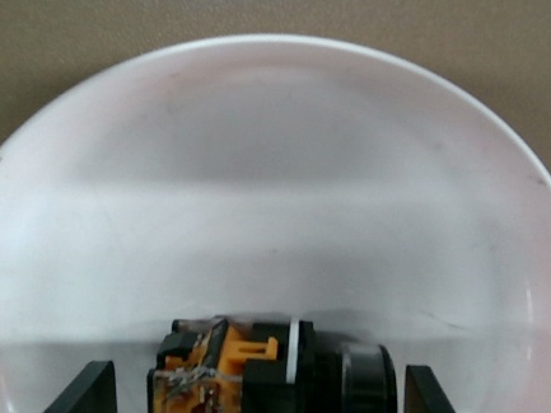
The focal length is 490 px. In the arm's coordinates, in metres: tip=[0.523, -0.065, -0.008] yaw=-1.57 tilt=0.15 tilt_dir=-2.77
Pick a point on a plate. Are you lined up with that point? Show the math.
Plate: at (261, 176)
Spot straight below the gripper: (264, 376)
Offset right in the image ≈ 0.001 m
Offset up in the image ≈ 0.070 m
Image right, in the arm's axes = (cos(yaw), sin(yaw)) = (cos(-1.57), sin(-1.57)) = (0.001, -1.000)
Image up, in the arm's axes = (-sin(yaw), cos(yaw)) = (1.000, 0.001)
Move = offset right · image right + offset up · image up = 0.001 · (0.001, -1.000) + 0.070 · (1.000, 0.001) = (0.070, -0.001) m
New position = tip + move = (0.523, -0.065) + (0.070, -0.001) = (0.593, -0.066) m
Length of the move = √(0.070² + (-0.001)²) = 0.070 m
Lined up (within 0.02 m)? 0.070 ≥ 0.02, so no
